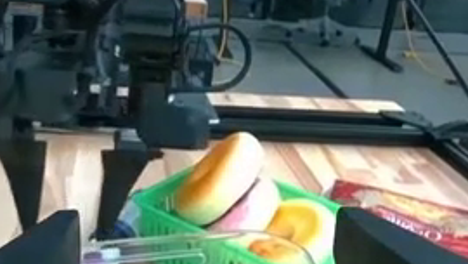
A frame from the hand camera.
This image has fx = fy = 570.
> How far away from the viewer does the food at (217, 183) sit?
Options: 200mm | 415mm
415mm
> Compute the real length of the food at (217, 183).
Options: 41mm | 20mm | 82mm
82mm
